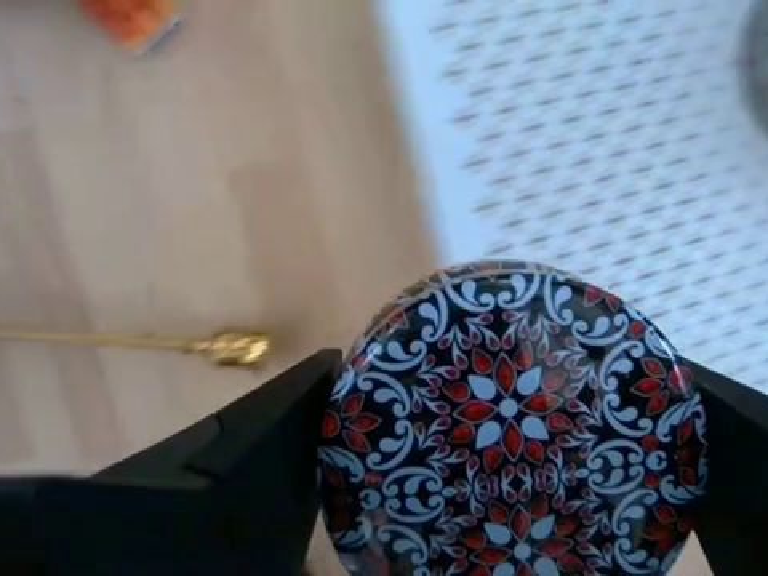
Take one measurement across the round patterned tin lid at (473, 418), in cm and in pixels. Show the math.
Real span ≈ 6.1 cm
Opposite edges: (324, 418), (703, 418)
Apparent span = 703 − 324 = 379 px
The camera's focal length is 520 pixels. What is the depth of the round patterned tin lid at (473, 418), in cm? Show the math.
Depth = focal length × real span ÷ apparent span = 520 × 6.1 ÷ 379 = 8.4 cm
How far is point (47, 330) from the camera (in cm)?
29.3
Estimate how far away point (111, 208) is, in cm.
29.7
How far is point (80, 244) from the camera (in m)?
0.295
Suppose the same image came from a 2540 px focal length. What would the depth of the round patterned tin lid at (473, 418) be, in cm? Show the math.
Depth = focal length × real span ÷ apparent span = 2540 × 6.1 ÷ 379 = 40.9 cm
